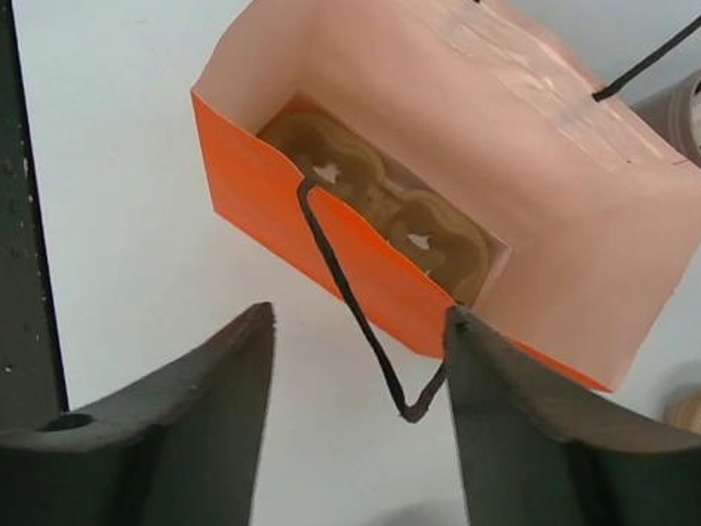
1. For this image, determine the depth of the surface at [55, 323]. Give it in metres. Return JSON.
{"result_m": 0.447}
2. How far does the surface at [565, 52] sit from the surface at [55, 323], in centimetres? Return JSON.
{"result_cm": 40.1}
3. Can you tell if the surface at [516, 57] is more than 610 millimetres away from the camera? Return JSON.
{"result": false}
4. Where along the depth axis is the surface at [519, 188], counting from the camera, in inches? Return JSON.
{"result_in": 15.0}
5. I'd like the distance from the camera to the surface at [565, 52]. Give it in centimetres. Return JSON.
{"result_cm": 26.1}
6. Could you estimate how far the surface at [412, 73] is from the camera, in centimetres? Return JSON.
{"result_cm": 32.9}
